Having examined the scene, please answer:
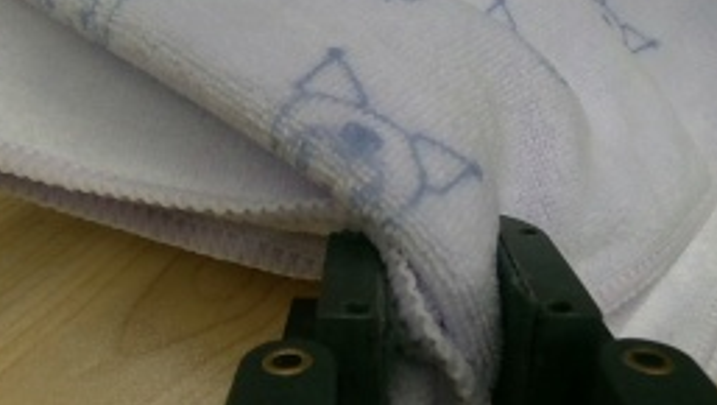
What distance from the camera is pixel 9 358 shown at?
12.0cm

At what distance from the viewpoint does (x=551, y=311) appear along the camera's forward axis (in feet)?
0.240

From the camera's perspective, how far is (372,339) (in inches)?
2.86

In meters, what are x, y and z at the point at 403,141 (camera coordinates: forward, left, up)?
(0.086, -0.006, 0.009)

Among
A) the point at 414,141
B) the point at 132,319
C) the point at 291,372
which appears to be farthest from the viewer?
the point at 132,319

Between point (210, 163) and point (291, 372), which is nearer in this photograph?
point (291, 372)

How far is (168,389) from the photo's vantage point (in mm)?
123

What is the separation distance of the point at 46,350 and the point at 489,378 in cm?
9.0

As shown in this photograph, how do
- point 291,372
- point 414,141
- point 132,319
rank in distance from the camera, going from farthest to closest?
point 132,319 > point 414,141 > point 291,372

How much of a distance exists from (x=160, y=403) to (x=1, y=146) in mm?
60

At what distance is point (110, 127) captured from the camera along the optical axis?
0.088 meters

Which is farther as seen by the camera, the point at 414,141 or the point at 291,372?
the point at 414,141

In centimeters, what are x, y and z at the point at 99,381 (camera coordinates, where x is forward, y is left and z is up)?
(12.1, 5.2, -3.6)

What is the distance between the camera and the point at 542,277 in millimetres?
80

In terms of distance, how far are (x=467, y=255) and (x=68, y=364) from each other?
3.40 inches

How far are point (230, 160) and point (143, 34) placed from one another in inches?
0.81

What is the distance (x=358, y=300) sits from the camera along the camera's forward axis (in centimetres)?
7.6

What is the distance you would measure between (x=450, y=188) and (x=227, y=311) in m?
0.069

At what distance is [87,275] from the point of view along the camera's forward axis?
13.2 cm

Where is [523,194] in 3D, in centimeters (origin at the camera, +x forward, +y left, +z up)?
(10.1, -2.7, 0.1)

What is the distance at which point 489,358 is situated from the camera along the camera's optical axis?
0.282ft
